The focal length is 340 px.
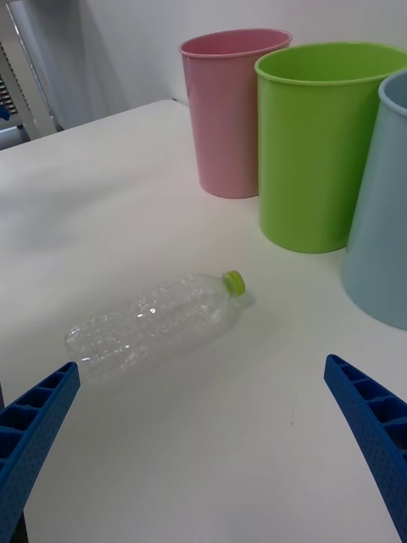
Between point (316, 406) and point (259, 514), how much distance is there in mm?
108

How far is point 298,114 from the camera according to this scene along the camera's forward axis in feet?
1.140

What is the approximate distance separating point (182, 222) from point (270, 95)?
24.6 cm

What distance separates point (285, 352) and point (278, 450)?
10.2 cm

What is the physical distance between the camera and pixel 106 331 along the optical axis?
0.346 meters

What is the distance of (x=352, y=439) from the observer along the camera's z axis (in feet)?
0.972

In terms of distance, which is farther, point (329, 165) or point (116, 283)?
point (116, 283)

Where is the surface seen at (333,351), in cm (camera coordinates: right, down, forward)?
(14.5, 8.4, 36.0)

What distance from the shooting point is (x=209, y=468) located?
0.958 feet

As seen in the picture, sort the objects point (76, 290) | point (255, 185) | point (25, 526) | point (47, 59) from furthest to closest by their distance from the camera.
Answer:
point (47, 59) > point (255, 185) > point (76, 290) > point (25, 526)

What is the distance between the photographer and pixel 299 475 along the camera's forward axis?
0.923ft

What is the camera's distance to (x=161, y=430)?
0.320 metres

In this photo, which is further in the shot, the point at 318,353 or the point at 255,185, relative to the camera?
the point at 255,185

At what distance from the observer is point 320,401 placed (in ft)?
1.061

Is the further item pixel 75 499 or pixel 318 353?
pixel 318 353

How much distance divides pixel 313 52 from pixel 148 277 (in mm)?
365

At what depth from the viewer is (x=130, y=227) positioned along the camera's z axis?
55.5 cm

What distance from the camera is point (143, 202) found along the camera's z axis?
607 millimetres

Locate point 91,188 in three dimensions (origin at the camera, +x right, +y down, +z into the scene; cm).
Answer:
(-21.5, -17.0, 66.2)

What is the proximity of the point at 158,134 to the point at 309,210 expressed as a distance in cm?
53.6

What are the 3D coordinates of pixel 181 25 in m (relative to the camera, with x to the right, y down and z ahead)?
(-0.045, -0.613, 0.812)

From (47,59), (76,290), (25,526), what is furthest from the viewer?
(47,59)

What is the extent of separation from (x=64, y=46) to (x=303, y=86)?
73.73 inches
